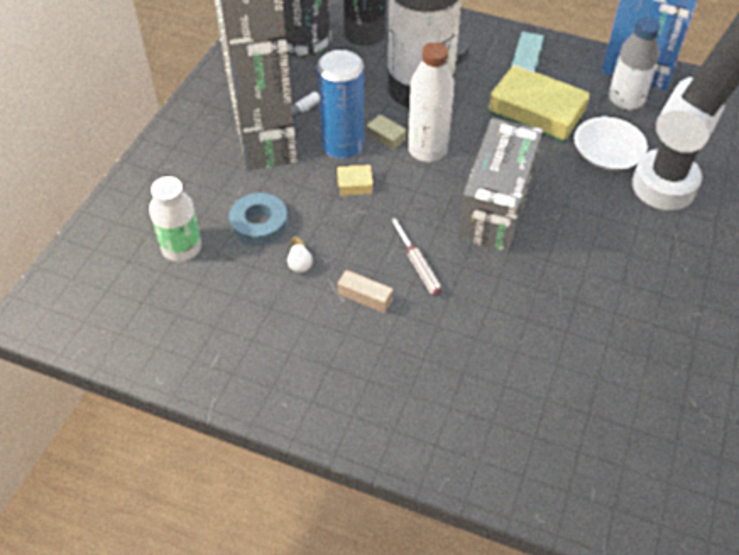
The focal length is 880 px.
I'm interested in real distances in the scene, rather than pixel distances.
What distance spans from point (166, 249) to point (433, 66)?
364mm

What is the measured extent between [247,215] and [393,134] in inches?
8.44

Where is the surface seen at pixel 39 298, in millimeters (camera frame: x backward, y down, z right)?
(-973, 22, -357)

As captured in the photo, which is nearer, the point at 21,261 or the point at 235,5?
the point at 235,5

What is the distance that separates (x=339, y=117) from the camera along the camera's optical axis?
1.040 m

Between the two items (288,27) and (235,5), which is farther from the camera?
(288,27)

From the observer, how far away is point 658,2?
1.085 m

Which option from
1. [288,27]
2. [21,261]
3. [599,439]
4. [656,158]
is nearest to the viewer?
[599,439]

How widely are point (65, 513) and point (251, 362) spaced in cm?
96.0

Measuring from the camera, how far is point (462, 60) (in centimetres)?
120.9

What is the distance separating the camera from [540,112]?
3.619ft

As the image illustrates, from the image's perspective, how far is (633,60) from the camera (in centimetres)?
107.6

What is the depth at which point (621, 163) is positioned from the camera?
1091 mm

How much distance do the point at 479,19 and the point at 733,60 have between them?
0.481 m

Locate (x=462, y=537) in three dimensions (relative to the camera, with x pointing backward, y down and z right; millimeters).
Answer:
(-1663, 482, 174)

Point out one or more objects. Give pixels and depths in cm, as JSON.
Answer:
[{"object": "block", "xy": [366, 291], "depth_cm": 95.0}, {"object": "bottle", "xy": [175, 220], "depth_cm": 95.0}]

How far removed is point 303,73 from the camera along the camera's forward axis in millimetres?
1199

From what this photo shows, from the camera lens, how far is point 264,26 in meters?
0.925
